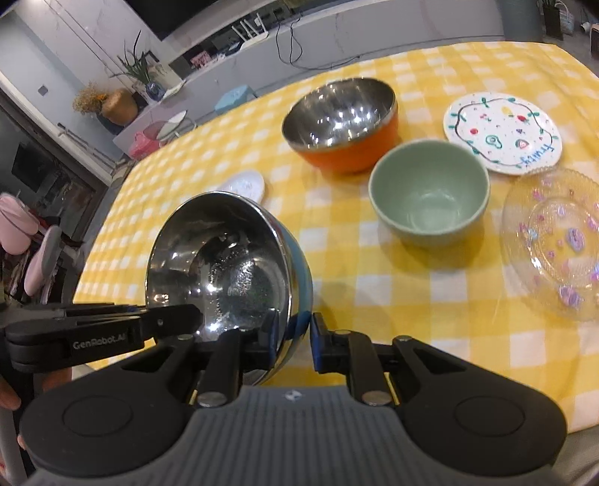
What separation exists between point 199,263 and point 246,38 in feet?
6.109

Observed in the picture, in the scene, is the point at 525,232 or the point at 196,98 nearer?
the point at 525,232

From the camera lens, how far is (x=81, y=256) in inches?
59.51

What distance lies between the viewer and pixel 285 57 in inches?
53.67

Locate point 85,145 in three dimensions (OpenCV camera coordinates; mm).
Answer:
(-1844, -945, 1835)

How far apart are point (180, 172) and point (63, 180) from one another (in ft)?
10.572

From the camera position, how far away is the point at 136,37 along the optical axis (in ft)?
4.467

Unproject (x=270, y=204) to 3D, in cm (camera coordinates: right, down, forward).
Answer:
(-3.0, -5.8, 33.8)

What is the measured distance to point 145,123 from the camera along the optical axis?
189.9 centimetres

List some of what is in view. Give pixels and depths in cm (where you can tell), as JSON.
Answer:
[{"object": "orange steel-lined bowl", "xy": [341, 123], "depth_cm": 29.2}, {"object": "fruit-patterned plate", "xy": [502, 131], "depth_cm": 22.5}, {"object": "clear glass plate", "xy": [554, 243]}, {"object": "green bowl", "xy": [431, 191], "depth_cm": 22.9}]

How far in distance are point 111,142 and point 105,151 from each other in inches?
4.38

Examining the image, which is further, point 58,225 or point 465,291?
point 58,225

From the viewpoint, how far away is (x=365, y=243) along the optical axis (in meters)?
0.252

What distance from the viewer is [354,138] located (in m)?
0.226

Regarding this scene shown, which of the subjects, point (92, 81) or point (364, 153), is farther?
point (92, 81)

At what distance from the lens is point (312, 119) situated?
299 mm

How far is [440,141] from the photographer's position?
19.9 cm

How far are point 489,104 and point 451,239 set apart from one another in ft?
0.740
